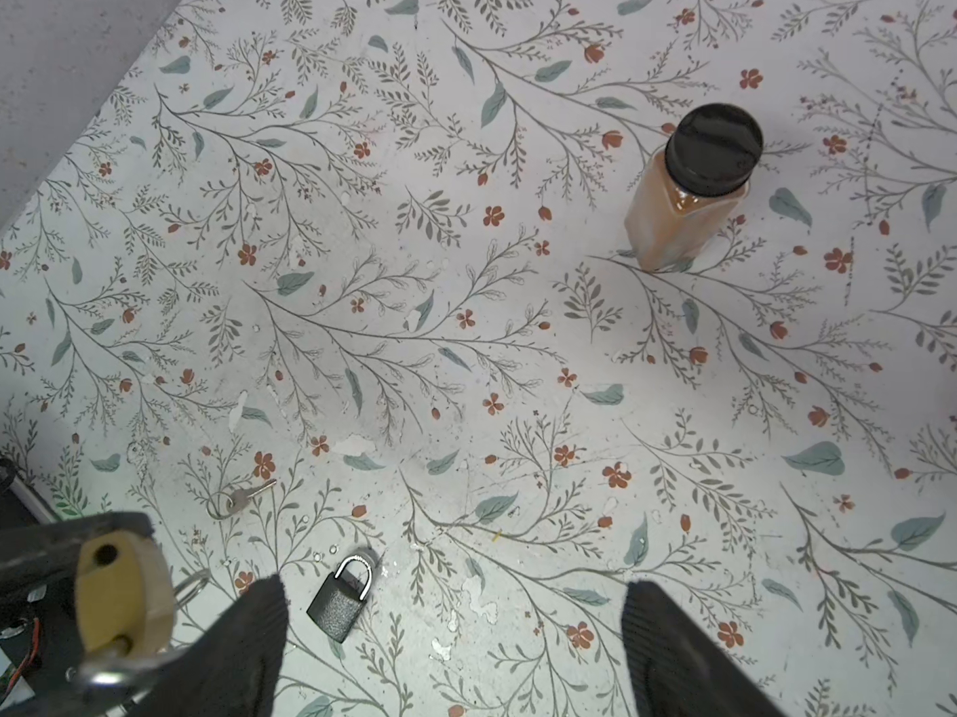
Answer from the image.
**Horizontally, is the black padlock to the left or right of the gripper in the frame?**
Left

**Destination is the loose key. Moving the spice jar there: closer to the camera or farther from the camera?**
Farther

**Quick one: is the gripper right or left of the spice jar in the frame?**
Left

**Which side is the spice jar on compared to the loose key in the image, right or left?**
Right

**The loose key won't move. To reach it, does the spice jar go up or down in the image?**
Down

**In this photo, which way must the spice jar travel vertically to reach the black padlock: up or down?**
Down

